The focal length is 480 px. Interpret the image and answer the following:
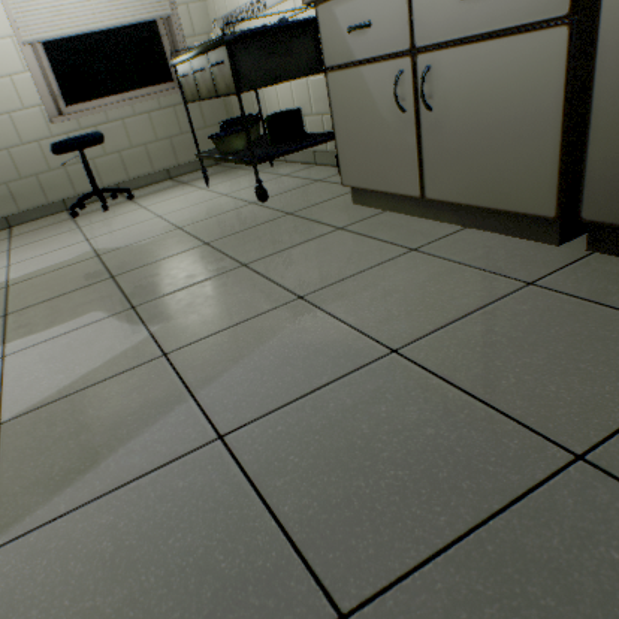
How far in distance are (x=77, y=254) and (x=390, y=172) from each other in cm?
187

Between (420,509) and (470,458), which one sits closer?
(420,509)

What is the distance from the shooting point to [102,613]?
720mm

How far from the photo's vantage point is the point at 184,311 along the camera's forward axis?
1.75 meters

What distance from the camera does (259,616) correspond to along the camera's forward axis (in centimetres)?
68

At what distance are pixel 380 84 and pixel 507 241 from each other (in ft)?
2.73

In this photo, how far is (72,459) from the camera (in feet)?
3.55

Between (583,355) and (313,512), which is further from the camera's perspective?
(583,355)

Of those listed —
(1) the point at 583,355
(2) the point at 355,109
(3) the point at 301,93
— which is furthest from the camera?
(3) the point at 301,93

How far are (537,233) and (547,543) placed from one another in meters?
1.22

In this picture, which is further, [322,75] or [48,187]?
[48,187]

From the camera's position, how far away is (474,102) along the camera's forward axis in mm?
1686

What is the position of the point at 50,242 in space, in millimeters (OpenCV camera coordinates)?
(-1812, -457, 3238)

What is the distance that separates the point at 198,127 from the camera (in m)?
4.70

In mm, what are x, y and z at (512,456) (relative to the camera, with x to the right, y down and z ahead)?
(365, 271, 885)

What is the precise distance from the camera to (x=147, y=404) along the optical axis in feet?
4.07

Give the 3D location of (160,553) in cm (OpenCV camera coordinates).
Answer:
(-27, 44, 81)

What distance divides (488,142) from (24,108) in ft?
12.7

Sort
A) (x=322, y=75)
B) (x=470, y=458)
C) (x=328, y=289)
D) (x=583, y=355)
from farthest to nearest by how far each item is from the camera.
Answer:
(x=322, y=75), (x=328, y=289), (x=583, y=355), (x=470, y=458)

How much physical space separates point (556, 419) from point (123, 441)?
3.11ft

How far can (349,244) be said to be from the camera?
2056 mm

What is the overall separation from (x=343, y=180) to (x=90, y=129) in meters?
2.87

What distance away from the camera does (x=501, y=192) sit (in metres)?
1.72
